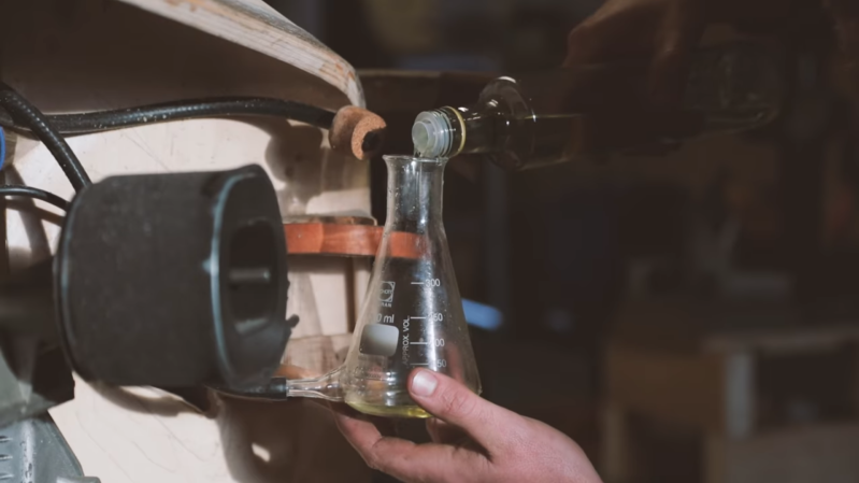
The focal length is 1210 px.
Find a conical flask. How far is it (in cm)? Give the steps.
Location: (403, 304)
Edges: (382, 414), (433, 160)
Apparent size = sqrt((433 - 382)**2 + (414 - 160)**2) = 259 px
Actual size ~ 14.0 cm
Distance from the camera = focal length * actual size / apparent size = 1210 * 14.0 / 259 = 65.4 cm
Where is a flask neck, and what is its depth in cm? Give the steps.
Location: (414, 194)
Edges: (412, 231), (416, 158)
Apparent size = sqrt((416 - 412)**2 + (231 - 158)**2) = 73 px
Actual size ~ 4.0 cm
Distance from the camera = focal length * actual size / apparent size = 1210 * 4.0 / 73 = 66.3 cm
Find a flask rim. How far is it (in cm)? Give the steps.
Location: (413, 159)
Edges: (382, 157), (446, 161)
Apparent size = sqrt((446 - 382)**2 + (161 - 157)**2) = 64 px
Actual size ~ 3.4 cm
Distance from the camera = focal length * actual size / apparent size = 1210 * 3.4 / 64 = 64.3 cm
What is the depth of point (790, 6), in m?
0.836
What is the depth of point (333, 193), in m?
0.709
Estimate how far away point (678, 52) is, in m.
0.754
